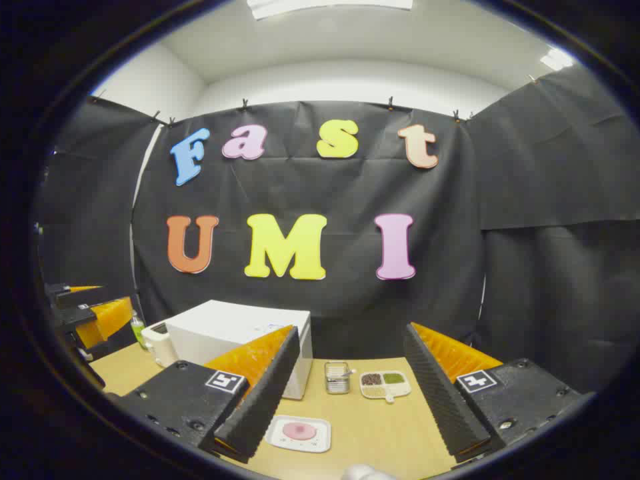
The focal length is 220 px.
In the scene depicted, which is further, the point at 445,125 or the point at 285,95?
the point at 285,95

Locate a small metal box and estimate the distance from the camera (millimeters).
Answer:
(337, 377), 545 millimeters

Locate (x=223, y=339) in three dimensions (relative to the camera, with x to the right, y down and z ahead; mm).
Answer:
(-269, 299, 475)

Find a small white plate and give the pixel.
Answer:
[299,433]

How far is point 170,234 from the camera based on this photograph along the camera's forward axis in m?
0.861

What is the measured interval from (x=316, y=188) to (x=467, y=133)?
89.5 centimetres

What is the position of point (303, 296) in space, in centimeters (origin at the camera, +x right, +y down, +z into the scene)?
(-7.6, 27.1, 87.5)

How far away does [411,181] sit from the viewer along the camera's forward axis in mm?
853

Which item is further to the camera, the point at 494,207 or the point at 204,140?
the point at 204,140

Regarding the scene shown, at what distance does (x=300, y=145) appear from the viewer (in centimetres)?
90.8

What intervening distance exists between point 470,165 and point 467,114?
1.547 feet

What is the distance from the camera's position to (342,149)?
89.0 centimetres

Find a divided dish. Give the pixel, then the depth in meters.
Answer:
(385, 384), 0.511 meters

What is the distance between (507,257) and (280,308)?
1.001 metres

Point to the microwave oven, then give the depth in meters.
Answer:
[236, 333], 0.511 meters

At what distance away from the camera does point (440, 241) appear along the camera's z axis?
2.673 feet

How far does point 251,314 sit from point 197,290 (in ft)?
1.193

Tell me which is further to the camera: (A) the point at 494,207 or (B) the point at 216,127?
(B) the point at 216,127

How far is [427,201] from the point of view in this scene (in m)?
0.815

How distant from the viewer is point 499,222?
0.656 meters

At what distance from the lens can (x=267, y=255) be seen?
89.4 centimetres
